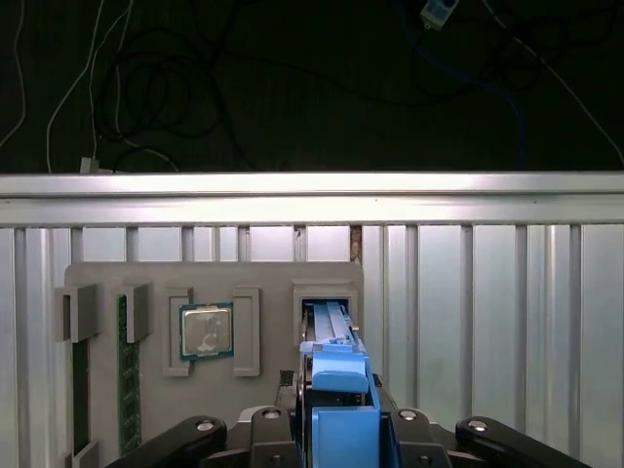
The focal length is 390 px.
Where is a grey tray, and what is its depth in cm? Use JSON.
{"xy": [264, 278], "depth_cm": 26.7}
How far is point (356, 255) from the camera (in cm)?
28.0
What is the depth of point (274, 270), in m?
0.268
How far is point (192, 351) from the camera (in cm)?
25.5
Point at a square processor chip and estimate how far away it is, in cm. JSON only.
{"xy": [206, 331], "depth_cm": 25.5}
